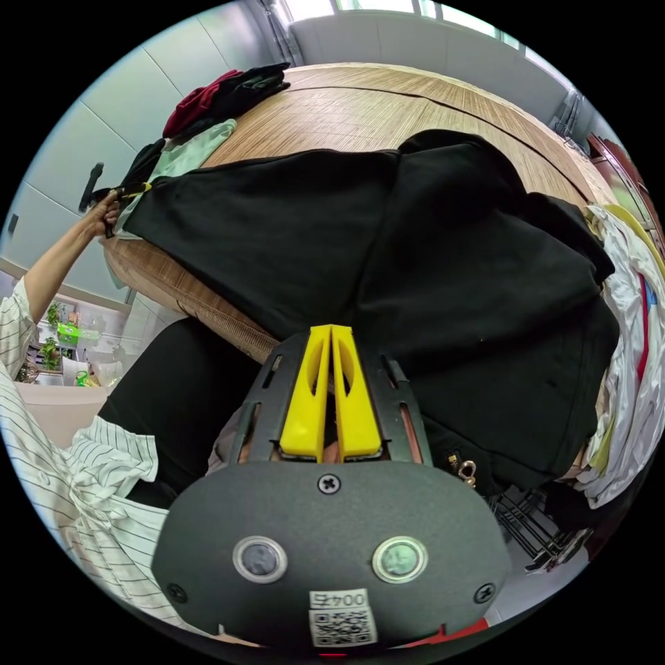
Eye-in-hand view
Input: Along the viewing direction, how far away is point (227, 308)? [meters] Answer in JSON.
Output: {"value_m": 0.222}
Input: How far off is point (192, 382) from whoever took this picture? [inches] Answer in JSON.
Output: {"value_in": 10.0}
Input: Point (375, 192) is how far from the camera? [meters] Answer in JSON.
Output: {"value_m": 0.199}
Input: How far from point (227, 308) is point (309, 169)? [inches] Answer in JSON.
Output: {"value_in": 9.2}
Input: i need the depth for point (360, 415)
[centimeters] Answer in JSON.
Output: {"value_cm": 7.0}
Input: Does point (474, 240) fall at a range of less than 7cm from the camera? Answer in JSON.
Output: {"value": false}
